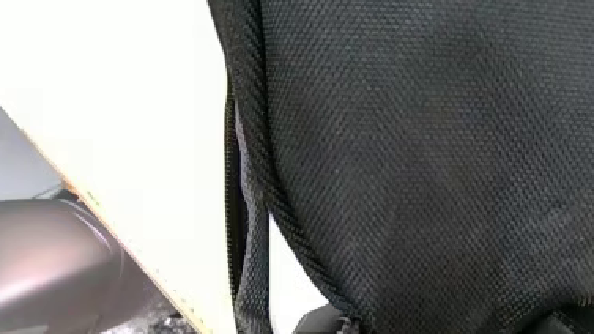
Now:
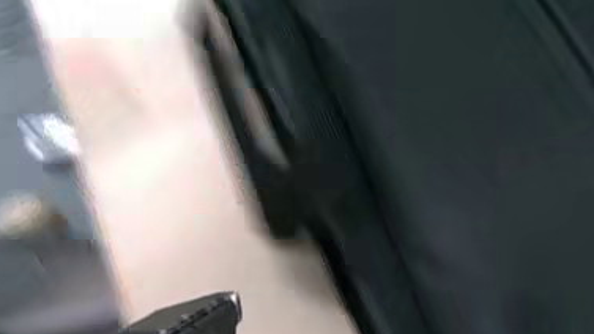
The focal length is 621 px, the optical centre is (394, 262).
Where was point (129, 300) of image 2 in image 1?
[98, 185]
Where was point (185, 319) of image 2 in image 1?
on the gripper
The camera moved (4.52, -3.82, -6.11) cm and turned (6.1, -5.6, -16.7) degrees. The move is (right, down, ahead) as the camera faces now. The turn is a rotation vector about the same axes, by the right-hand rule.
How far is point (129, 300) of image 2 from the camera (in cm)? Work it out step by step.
Match in image 1: (98, 185)
Lens distortion: small
With the camera's turn undone = (98, 185) rotated by (-6.1, 5.6, 16.7) degrees = (195, 183)
Parallax in y = 183 − 300 = -117 px
Pixels from centre = 183 − 262 = -79 px
Depth = (focal length × move down − pixels from centre × move ahead) ÷ parallax = (621 × (-3.82) − (-79) × (-6.11)) ÷ (-117) = (-2372.22 − 482.69) ÷ (-117) = -2854.91 ÷ (-117) = 24.4 cm
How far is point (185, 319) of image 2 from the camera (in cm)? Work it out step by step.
Match in image 1: it moves with the camera, so can't triangulate
Depth by eye ≈ 8.2 cm
